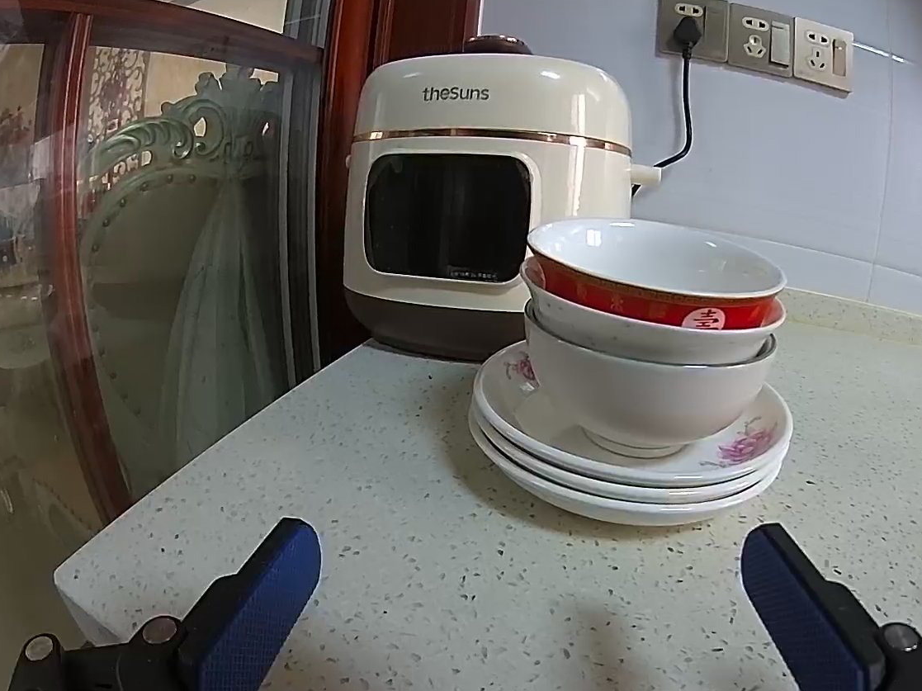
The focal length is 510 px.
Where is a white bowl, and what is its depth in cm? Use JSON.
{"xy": [645, 409], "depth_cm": 19.0}
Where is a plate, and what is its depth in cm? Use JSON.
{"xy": [512, 401], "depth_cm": 24.6}
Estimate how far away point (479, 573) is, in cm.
18.0
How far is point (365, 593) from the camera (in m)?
0.163
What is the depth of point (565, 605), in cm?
16.8
